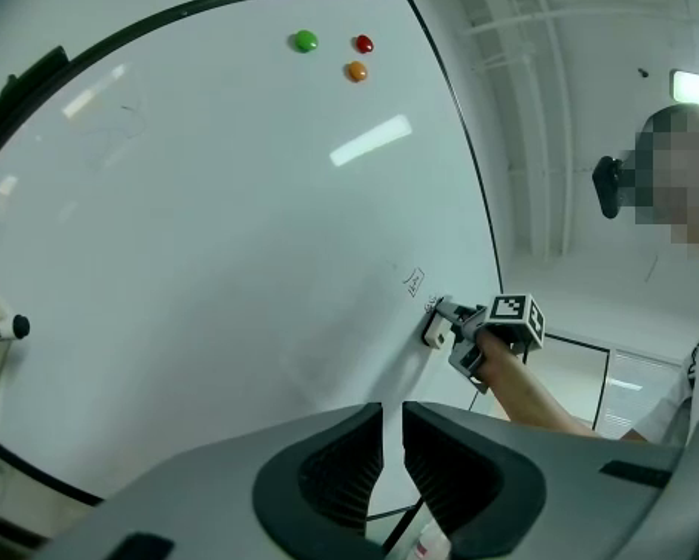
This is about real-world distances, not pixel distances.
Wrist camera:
The direct distance between the spot at pixel [316, 398] and the spot at pixel [549, 272] works out to 2.8 m.
In terms of distance to the camera, between the spot at pixel [549, 272] and the spot at pixel [316, 398] the larger belongs to the spot at pixel [549, 272].
From the look of it, the spot at pixel [394, 406] is 0.4 m from the camera.
The distance between the camera and the spot at pixel [552, 308] comes out to 1.7 m.
As the crow flies, the spot at pixel [394, 406] to the spot at pixel [465, 324] is 0.2 m.
